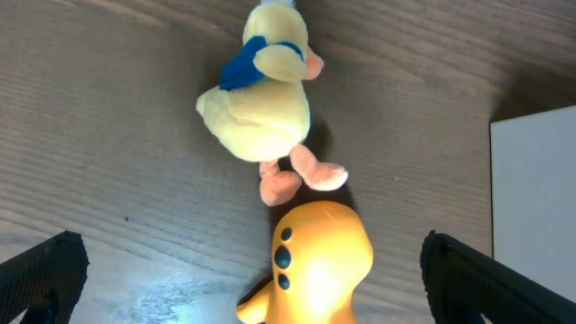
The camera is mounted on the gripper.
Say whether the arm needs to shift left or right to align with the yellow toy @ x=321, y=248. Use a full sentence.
The side of the gripper that the yellow toy @ x=321, y=248 is on is the right.
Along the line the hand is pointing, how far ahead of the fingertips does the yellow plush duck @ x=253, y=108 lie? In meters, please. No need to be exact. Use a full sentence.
In the pointing direction, the distance still to close between the jaws and the yellow plush duck @ x=253, y=108 is 0.14 m.
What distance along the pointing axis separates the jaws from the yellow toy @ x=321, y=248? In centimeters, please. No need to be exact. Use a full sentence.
Measured along the approach axis, the fingertips are short of the yellow toy @ x=321, y=248 by 9 cm.
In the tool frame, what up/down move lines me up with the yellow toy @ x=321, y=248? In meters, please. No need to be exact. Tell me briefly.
Move the gripper 0.09 m down.
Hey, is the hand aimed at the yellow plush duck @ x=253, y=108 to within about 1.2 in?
Yes.
